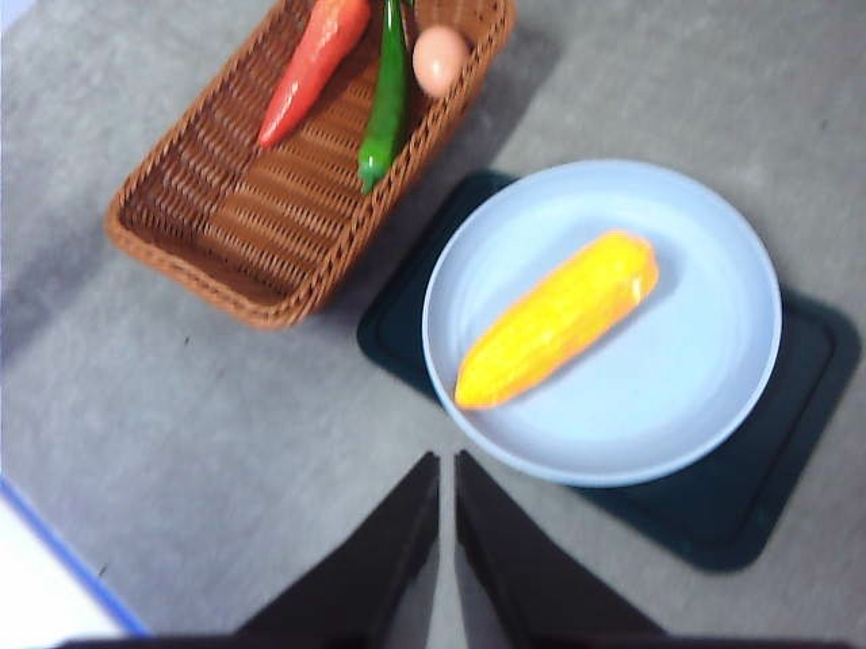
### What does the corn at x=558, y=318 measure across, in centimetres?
It's about 4.5 cm across.

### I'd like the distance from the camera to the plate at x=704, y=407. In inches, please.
Maybe 13.2 in.

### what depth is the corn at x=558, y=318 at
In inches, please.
Approximately 13.2 in.

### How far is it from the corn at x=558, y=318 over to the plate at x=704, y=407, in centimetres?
About 9.3 cm, straight-line.

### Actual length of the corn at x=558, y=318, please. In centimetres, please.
Looks like 14.1 cm.

